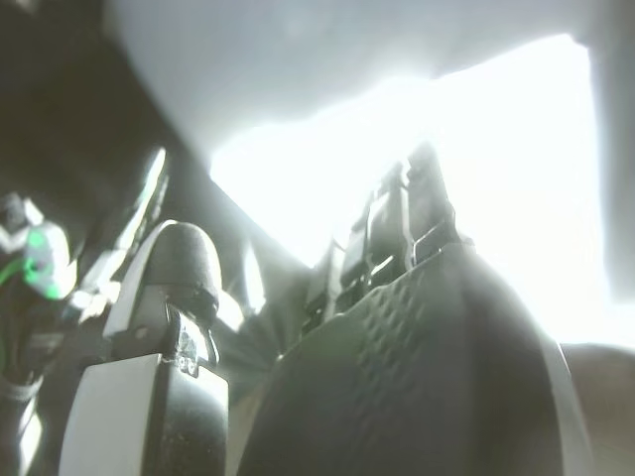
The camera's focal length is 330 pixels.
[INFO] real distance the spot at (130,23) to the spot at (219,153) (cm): 16.1
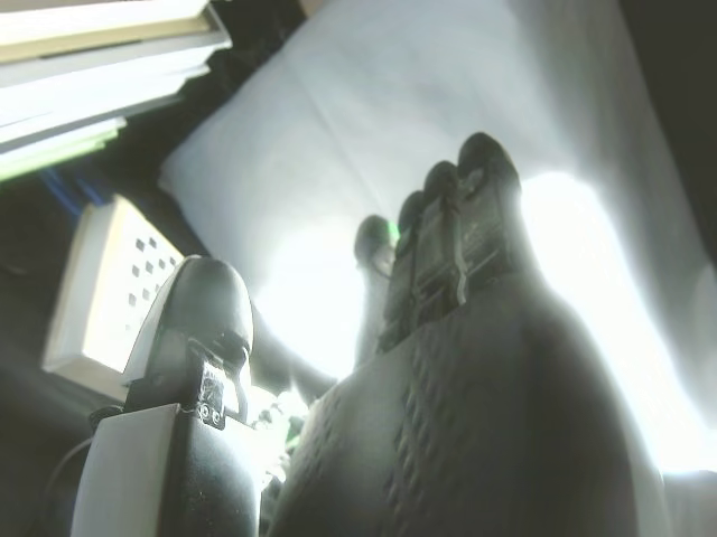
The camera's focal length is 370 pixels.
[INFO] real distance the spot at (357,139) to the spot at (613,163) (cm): 19.3
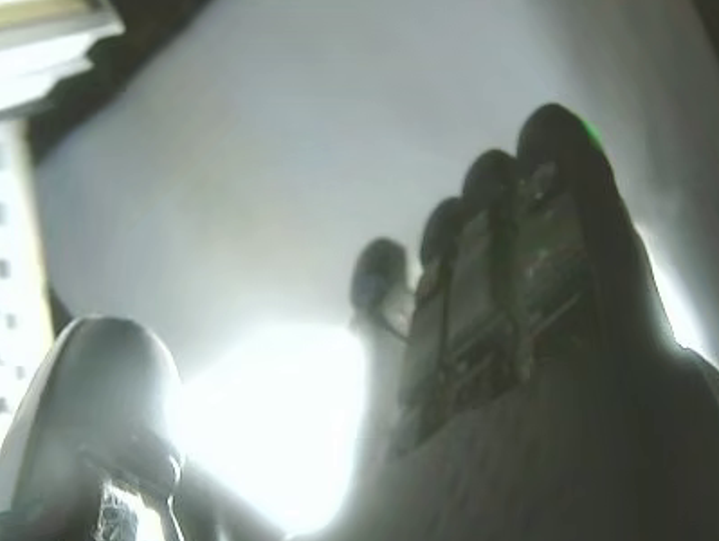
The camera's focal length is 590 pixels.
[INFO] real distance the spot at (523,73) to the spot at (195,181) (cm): 21.3
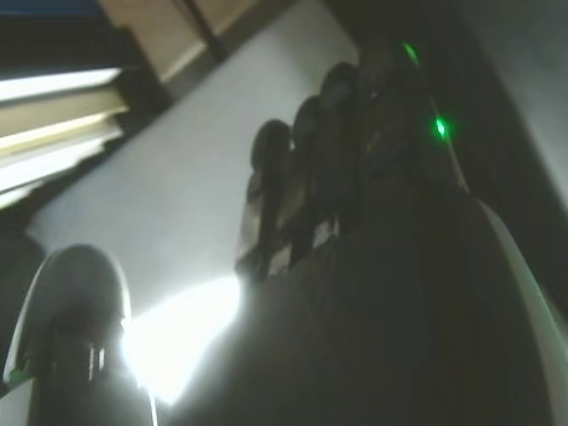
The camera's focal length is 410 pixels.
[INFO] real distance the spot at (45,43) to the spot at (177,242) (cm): 28.2
